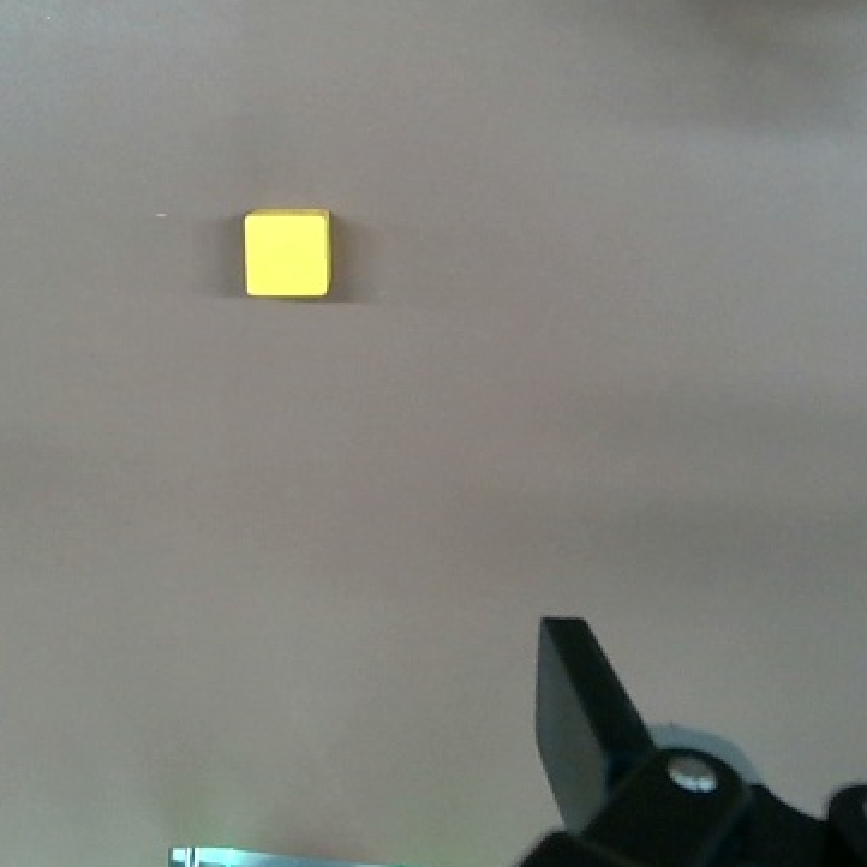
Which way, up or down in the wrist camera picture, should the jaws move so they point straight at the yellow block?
Up
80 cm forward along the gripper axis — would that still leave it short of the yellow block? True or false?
False
